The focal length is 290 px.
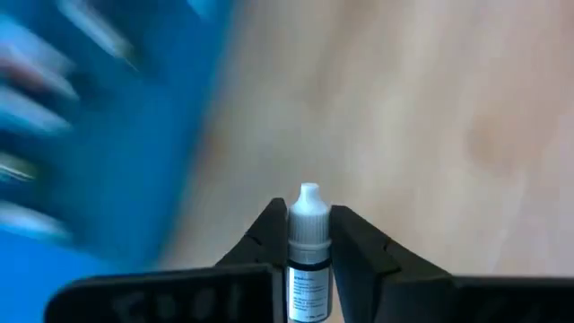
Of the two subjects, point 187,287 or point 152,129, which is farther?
point 152,129

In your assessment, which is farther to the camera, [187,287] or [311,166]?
[311,166]

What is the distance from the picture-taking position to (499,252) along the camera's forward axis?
0.171m

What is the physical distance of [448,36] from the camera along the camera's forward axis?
17.8cm

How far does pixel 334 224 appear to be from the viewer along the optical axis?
0.282 feet

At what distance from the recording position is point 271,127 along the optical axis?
0.180 m

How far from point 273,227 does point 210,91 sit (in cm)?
12.9

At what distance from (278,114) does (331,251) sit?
11.0cm

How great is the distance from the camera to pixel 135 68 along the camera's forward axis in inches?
7.21

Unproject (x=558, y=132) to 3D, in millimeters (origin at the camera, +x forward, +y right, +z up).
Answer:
(173, 162, 19)

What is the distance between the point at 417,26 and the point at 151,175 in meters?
0.190

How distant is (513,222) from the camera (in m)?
0.172

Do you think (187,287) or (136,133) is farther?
(136,133)

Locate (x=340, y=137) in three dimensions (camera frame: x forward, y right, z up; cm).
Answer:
(17.8, 3.1, 1.6)

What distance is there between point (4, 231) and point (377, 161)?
23.8cm

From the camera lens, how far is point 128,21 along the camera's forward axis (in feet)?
0.606

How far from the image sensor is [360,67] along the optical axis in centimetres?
17.9
